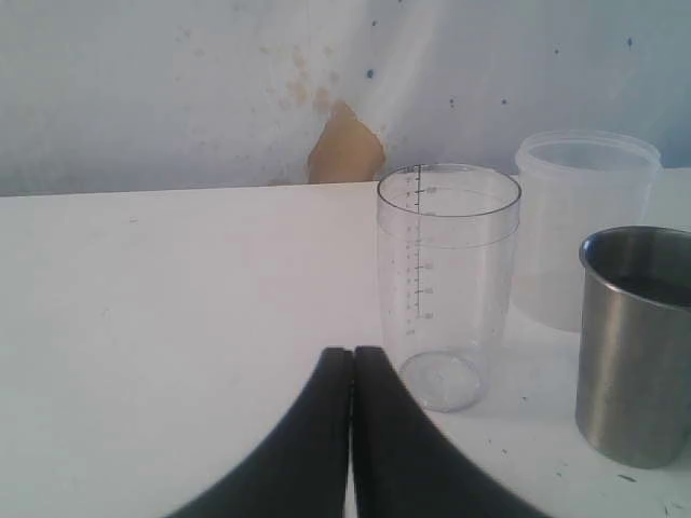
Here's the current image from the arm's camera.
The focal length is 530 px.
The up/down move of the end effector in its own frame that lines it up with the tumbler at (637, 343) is 0.074 m down.
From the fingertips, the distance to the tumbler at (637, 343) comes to 0.210 m.
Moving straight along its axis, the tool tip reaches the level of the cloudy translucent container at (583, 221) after 0.251 m.
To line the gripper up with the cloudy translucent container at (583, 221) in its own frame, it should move 0.165 m to the right and 0.050 m down.
